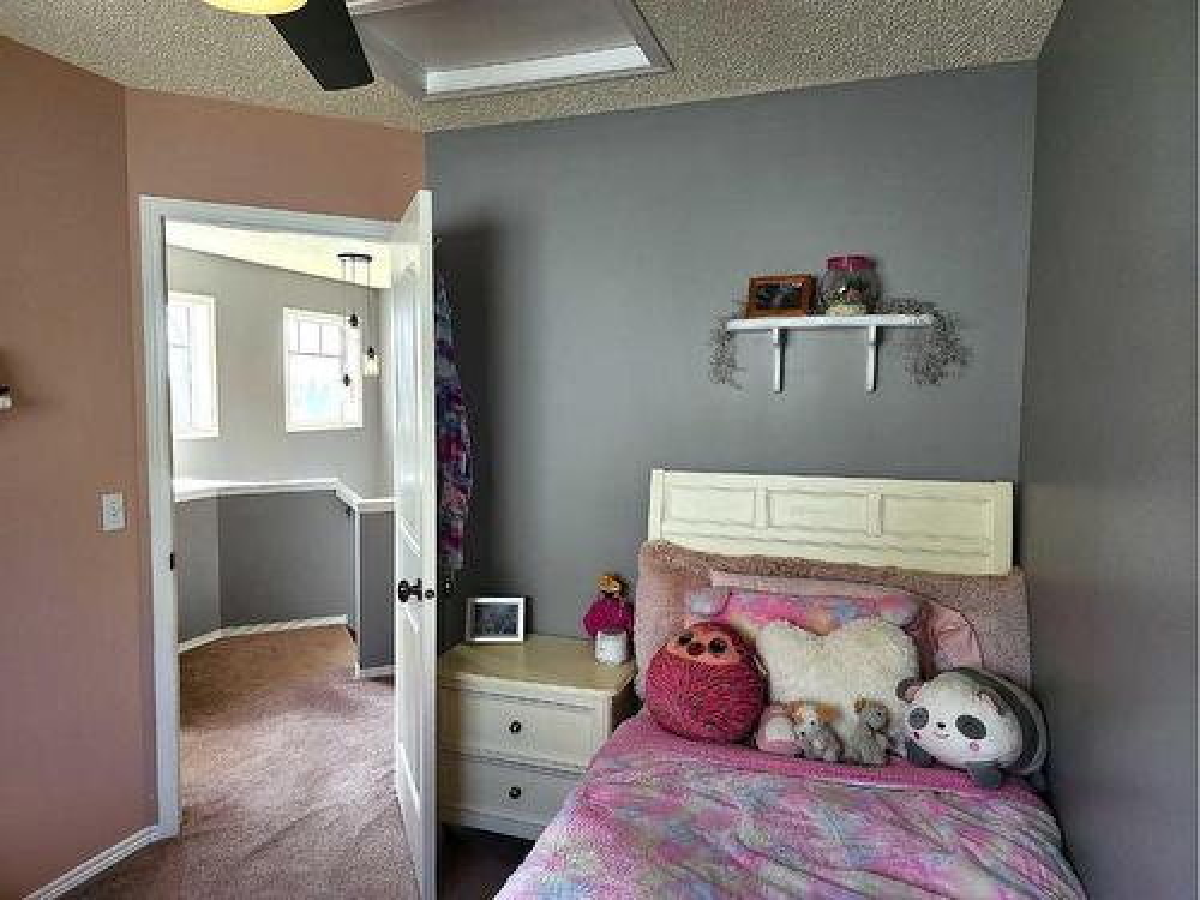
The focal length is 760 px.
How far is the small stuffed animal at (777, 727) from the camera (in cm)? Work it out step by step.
Endpoints: (777, 704), (777, 755)
Actual size: about 12.3 cm
Size in pixels = 755 - 704 = 51 px
Depth = focal length * actual size / size in pixels = 760 * 12.3 / 51 = 183.3 cm
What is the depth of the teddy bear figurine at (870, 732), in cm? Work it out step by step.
Endpoints: (876, 700), (865, 765)
Actual size: about 15.6 cm
Size in pixels = sqrt((876 - 865)^2 + (765 - 700)^2) = 66 px
Depth = focal length * actual size / size in pixels = 760 * 15.6 / 66 = 179.6 cm
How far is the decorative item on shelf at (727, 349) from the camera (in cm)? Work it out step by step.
Endpoints: (737, 300), (735, 388)
Actual size: about 28.6 cm
Size in pixels = sqrt((737 - 735)^2 + (388 - 300)^2) = 88 px
Depth = focal length * actual size / size in pixels = 760 * 28.6 / 88 = 247.0 cm
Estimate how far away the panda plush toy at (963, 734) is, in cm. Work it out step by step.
Endpoints: (903, 727), (1047, 727)
Actual size: about 32.3 cm
Size in pixels = 1047 - 903 = 144 px
Depth = focal length * actual size / size in pixels = 760 * 32.3 / 144 = 170.5 cm
